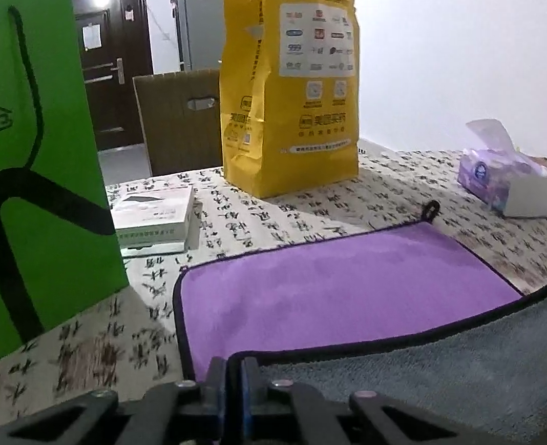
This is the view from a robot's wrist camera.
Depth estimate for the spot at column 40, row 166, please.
24.1 centimetres
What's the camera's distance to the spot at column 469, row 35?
92.1 centimetres
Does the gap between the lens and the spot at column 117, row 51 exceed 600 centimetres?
no
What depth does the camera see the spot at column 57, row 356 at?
23.6 centimetres
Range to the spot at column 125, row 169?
358.3 centimetres
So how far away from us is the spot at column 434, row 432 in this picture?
7.0 centimetres
